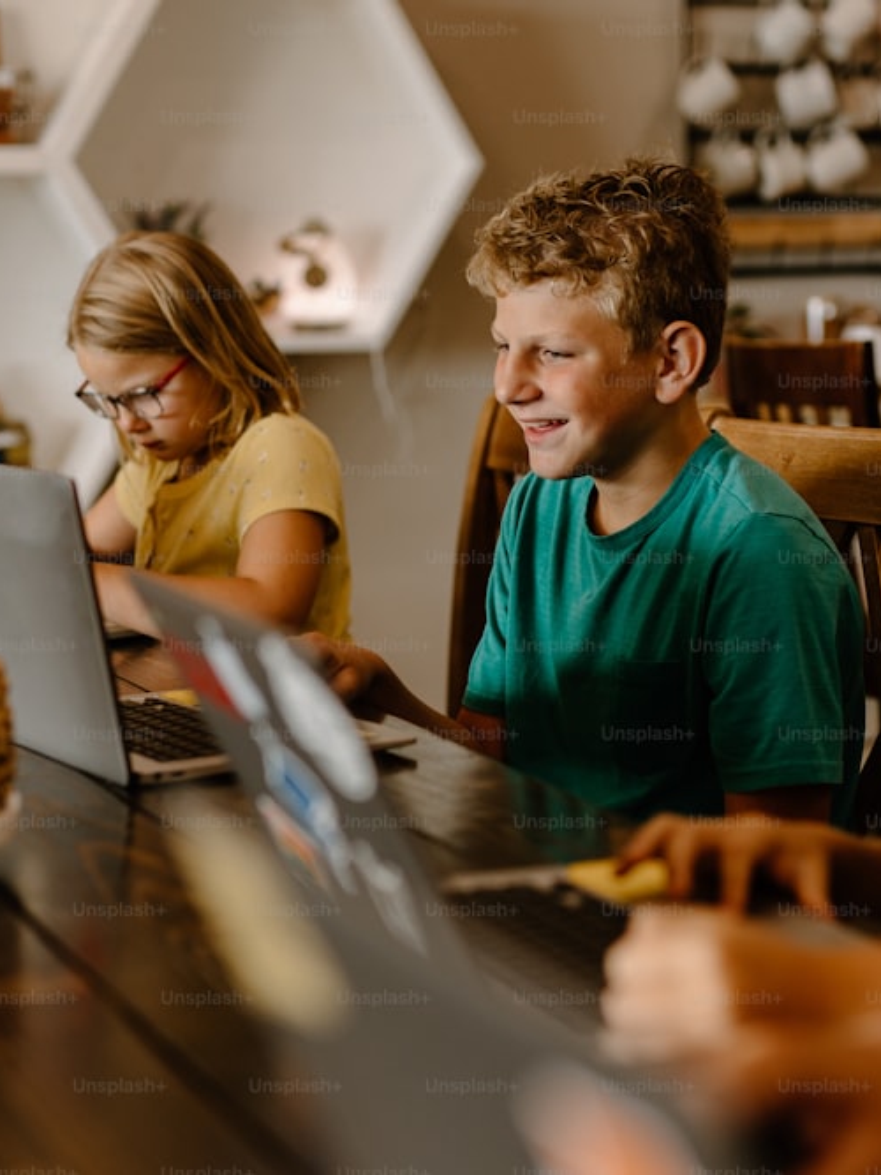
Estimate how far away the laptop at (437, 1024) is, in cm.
44.1
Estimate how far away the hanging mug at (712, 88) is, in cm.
368.2
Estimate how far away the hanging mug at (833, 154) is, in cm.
378.3
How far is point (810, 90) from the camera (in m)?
3.744
